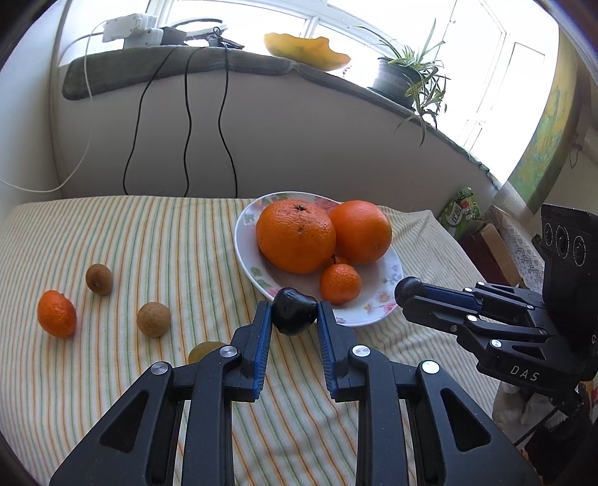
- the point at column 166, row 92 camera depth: 261 mm
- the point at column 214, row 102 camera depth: 307 mm
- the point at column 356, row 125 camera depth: 426 mm
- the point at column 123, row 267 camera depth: 167 mm
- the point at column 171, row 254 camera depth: 197 mm
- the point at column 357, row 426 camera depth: 130 mm
